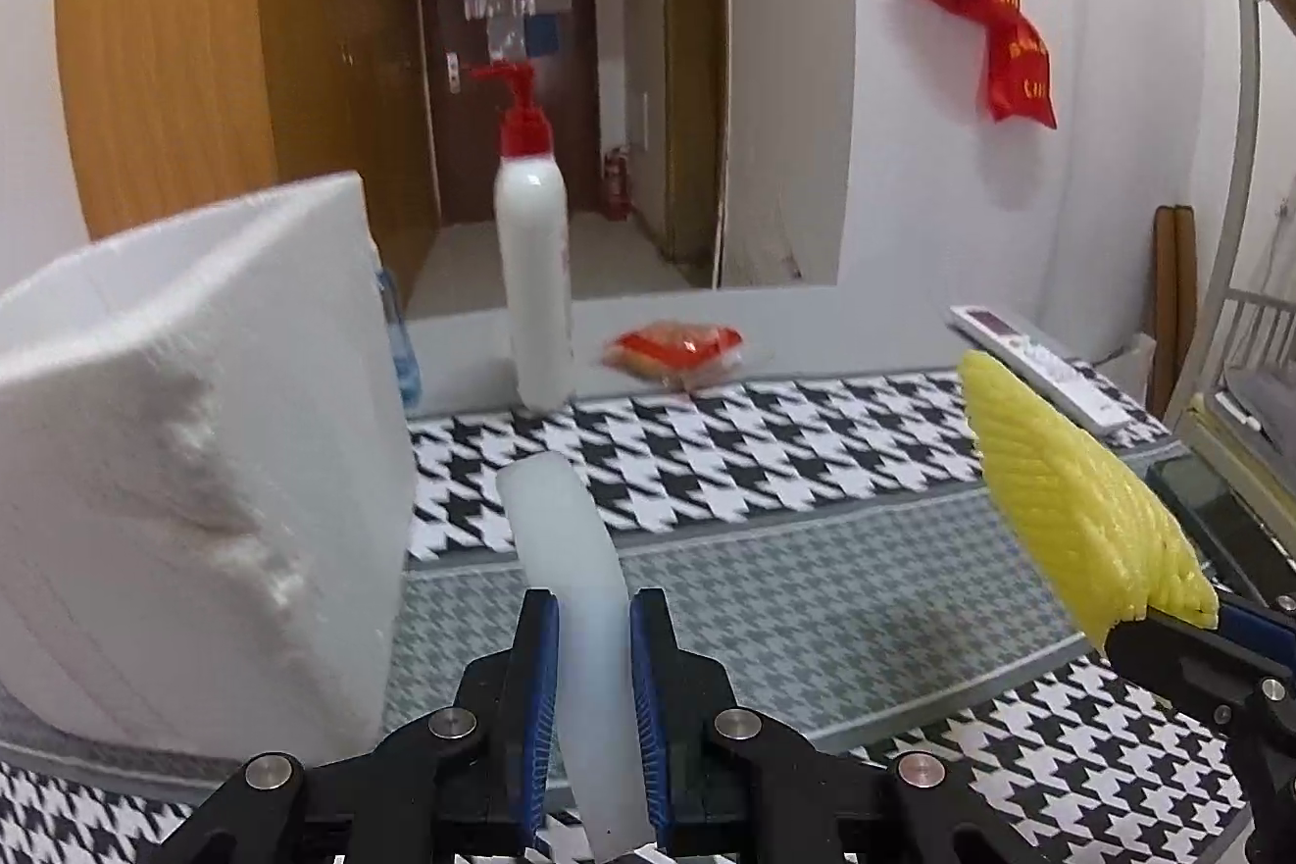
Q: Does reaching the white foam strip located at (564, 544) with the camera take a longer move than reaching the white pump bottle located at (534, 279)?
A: no
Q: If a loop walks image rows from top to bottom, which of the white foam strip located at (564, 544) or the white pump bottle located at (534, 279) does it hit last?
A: the white foam strip
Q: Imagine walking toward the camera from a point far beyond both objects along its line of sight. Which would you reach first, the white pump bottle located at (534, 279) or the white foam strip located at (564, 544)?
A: the white pump bottle
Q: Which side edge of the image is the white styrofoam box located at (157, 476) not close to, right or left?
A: right
